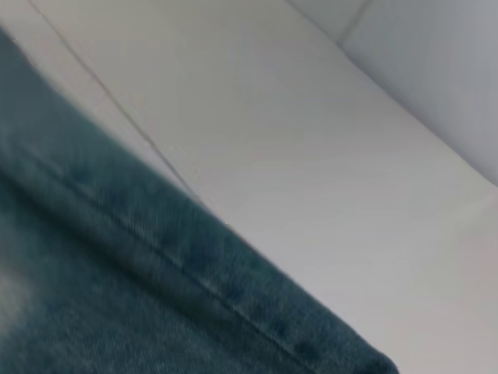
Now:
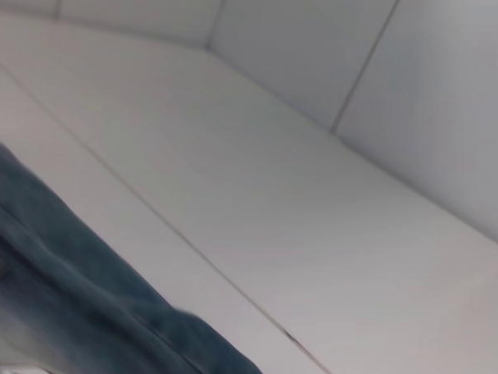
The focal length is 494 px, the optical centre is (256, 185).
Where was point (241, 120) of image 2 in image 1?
[233, 12]
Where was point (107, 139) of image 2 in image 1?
[72, 14]
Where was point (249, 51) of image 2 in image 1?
out of view
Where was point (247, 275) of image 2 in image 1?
[213, 190]
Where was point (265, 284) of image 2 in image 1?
[232, 202]
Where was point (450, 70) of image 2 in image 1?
out of view
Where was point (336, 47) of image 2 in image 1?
out of view
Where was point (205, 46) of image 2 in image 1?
out of view
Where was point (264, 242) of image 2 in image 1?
[238, 155]
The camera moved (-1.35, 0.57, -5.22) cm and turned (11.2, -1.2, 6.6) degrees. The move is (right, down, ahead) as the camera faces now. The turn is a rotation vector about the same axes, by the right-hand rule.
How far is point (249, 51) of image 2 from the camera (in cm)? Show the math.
In image 1: out of view, so can't triangulate
Estimated depth ~ 104.1 cm
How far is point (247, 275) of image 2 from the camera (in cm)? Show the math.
In image 1: (213, 190)
Lens distortion: small
Without the rotation = (213, 190) rotated by (-11.2, 1.2, -6.6) degrees = (229, 292)
Shift in x = 229 - 247 = -18 px
Pixels from centre = 229 - 256 = -27 px
Depth = (focal length * move right - pixels from centre * move ahead) / shift = (494 * (-1.35) - (-27) * (-5.22)) / (-18) = (-666.9 - 140.94) / (-18) = -807.84 / (-18) = 44.9 cm
